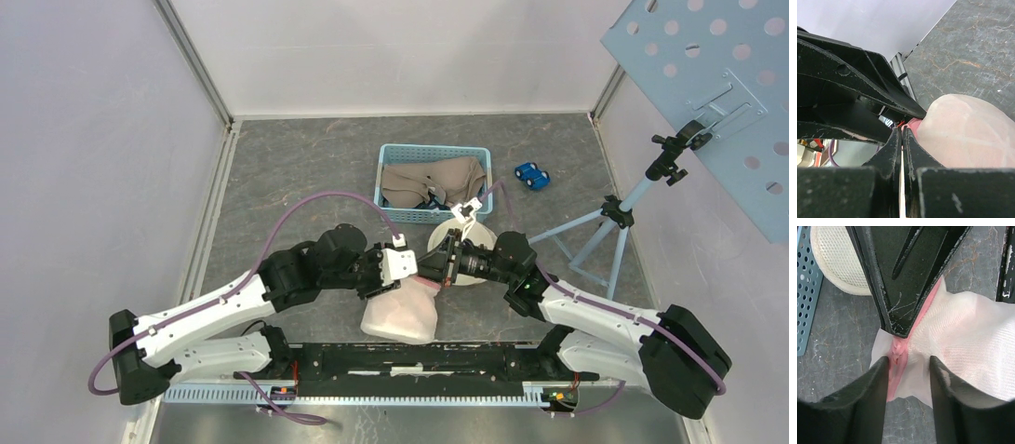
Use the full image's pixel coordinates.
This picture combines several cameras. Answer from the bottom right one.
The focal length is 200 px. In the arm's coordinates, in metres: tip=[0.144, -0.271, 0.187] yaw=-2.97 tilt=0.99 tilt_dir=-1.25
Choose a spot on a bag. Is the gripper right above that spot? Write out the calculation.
Bag: pixel (987, 339)
Spot straight below the gripper: (908, 360)
Error right in the image ≈ 0.059 m
Error up in the image ≈ 0.015 m
Image right, in the arm's axes = (cos(yaw), sin(yaw)) = (cos(-2.97), sin(-2.97)) = (-0.985, -0.171)
Image up, in the arm's axes = (-sin(yaw), cos(yaw)) = (0.171, -0.985)
Move = error right * image right + error up * image up = 0.059 * (-0.985, -0.171) + 0.015 * (0.171, -0.985) = (-0.056, -0.025) m
Target = tip + move = (0.144, -0.271) + (-0.056, -0.025) = (0.088, -0.296) m
Distance to move = sqrt((-0.056)^2 + (-0.025)^2) = 0.061 m
Lined up (within 0.02 m)? 0.061 >= 0.02, so no
